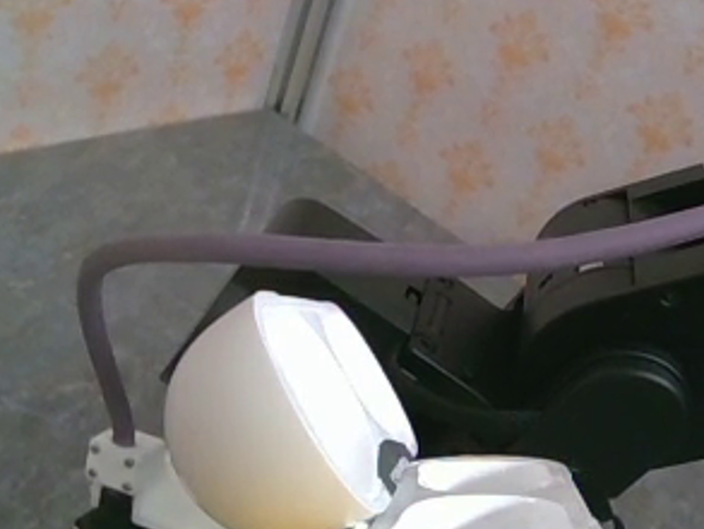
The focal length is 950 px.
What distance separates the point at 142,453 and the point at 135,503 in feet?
0.066

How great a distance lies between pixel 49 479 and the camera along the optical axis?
0.475m

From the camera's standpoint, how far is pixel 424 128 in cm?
86.5

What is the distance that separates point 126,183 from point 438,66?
0.961 ft

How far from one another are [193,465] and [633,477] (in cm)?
18.6

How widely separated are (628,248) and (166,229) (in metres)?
0.497

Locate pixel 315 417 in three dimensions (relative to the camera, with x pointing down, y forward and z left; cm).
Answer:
(1.2, 7.3, 0.3)

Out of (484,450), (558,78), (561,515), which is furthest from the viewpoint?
(558,78)

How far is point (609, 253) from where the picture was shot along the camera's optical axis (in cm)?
23.0

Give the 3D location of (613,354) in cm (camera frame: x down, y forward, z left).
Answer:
(2.3, 23.1, -6.6)

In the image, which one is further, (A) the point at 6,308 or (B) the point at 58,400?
(A) the point at 6,308

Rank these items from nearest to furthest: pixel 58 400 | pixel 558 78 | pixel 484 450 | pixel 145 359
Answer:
pixel 484 450, pixel 58 400, pixel 145 359, pixel 558 78

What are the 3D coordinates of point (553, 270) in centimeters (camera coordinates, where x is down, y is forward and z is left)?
(0.2, 25.6, -5.6)

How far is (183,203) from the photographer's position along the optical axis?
71.9 cm

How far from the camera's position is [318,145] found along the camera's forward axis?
0.872 metres

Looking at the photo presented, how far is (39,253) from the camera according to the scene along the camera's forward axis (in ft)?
2.032

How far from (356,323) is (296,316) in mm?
179

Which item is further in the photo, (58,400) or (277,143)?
(277,143)

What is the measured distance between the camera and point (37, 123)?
0.748 meters

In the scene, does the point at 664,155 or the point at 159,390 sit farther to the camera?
the point at 664,155

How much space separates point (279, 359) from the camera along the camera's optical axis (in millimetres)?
73

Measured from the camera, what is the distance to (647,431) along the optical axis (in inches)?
9.05

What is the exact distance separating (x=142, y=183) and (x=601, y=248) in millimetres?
543
